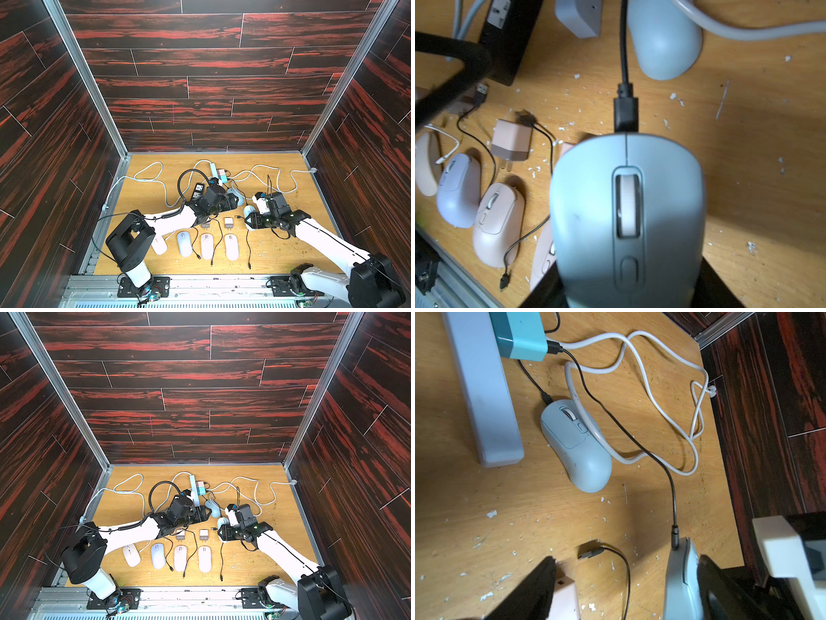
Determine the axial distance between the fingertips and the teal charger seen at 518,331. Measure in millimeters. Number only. 143
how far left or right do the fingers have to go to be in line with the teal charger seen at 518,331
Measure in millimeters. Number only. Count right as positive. -99
